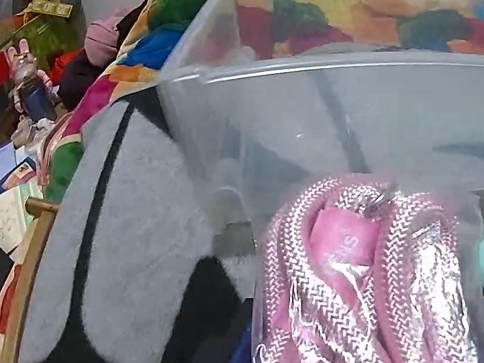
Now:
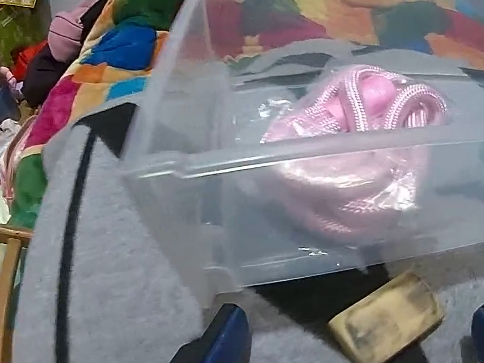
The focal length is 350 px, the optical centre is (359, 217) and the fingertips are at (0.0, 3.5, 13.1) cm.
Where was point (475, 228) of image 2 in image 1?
[473, 178]
